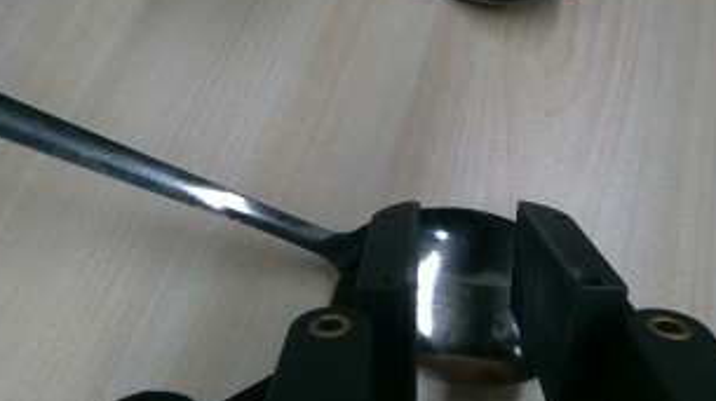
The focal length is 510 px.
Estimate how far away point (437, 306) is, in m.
0.093
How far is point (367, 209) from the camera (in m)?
0.121
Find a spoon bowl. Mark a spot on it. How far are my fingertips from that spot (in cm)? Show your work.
Where the fingertips would meet: pixel (466, 245), depth ≈ 11.4 cm
Spoon bowl: pixel (463, 306), depth ≈ 9.4 cm
Ahead = object depth − fingertip depth = 9.4 − 11.4 = -2.0 cm
Right of the fingertips ≈ -0.2 cm
Down from the fingertips ≈ 1.0 cm
Distance = √(ahead² + right² + down²) = √((-2.0)² + (-0.2)² + 1.0²) = 2.2 cm
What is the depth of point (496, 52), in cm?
14.1
